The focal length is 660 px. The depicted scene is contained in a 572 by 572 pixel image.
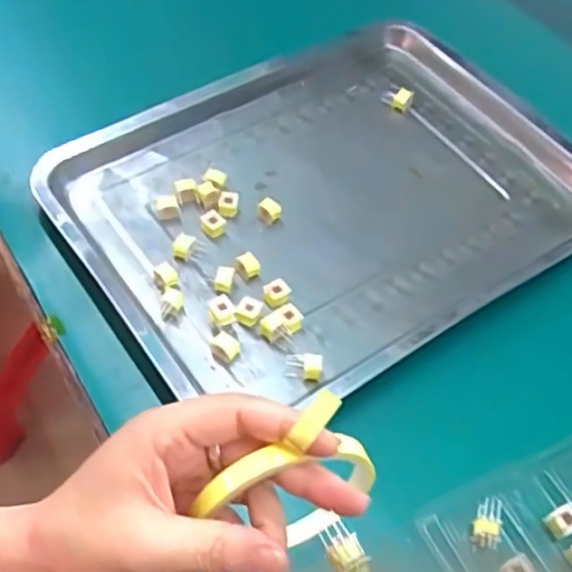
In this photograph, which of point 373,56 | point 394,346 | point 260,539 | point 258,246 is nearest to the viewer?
point 260,539

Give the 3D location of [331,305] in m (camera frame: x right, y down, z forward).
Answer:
(0.032, 0.014, 0.470)

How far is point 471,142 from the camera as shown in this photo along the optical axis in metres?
0.588

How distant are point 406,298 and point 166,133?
242 millimetres

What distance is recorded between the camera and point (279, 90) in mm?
595

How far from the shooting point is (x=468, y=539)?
1.216 feet

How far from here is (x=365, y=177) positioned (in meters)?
0.548

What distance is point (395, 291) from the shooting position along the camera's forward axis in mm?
477

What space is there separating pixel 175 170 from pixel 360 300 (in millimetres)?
188

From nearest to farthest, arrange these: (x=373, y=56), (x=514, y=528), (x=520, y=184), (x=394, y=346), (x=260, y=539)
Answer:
(x=260, y=539) → (x=514, y=528) → (x=394, y=346) → (x=520, y=184) → (x=373, y=56)

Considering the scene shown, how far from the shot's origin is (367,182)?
1.788 ft

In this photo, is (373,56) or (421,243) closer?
(421,243)

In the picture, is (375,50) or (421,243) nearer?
(421,243)

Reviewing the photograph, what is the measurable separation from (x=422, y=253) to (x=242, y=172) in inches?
6.23

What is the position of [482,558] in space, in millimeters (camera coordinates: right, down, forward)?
(108, 150, 364)

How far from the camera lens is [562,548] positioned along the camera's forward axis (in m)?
0.372

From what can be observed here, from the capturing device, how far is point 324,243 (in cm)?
50.5

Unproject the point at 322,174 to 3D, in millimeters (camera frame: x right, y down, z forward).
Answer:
(30, -92, 551)

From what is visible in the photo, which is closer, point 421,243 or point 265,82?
point 421,243

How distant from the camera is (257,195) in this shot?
0.525 m

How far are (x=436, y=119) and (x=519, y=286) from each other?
194 millimetres

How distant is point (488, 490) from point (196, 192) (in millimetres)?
294

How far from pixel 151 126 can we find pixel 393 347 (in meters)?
0.275
